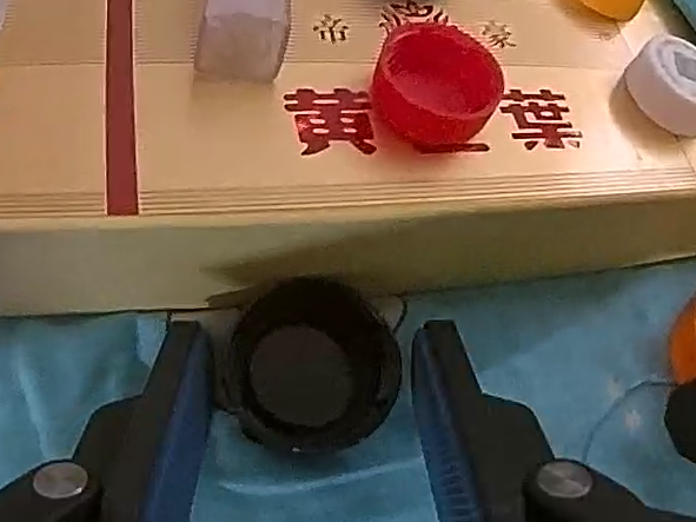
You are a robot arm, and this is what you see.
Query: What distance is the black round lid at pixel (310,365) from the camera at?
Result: It's roughly 4.9 in from the lens.
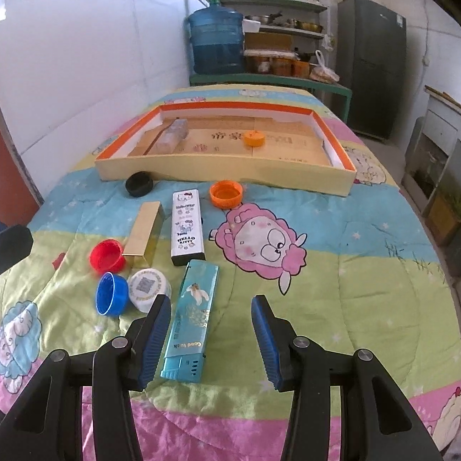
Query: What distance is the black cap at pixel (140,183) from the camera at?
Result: It's roughly 8.7 in from the lens.
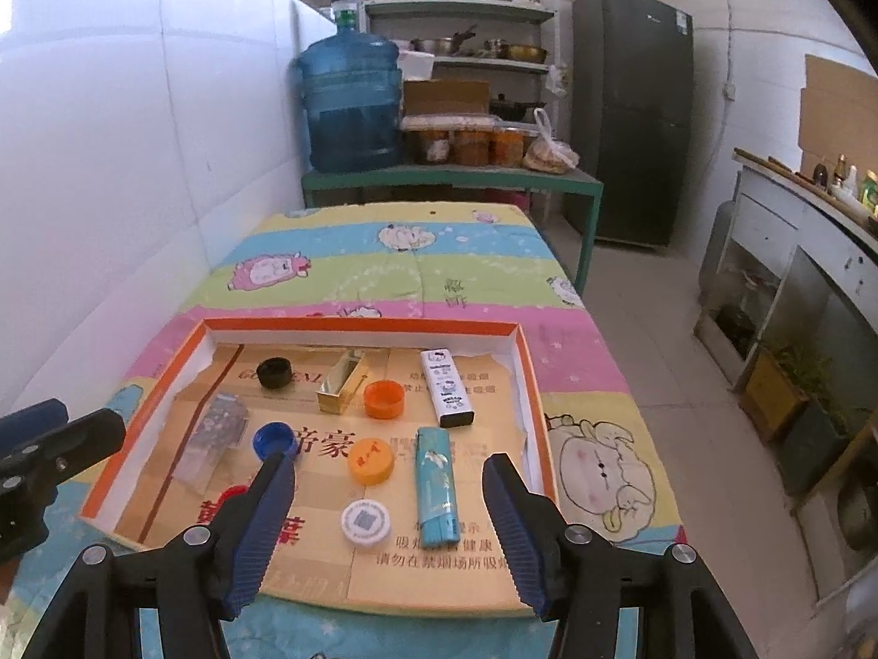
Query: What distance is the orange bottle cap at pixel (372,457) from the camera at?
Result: It's roughly 9.2 in from the lens.
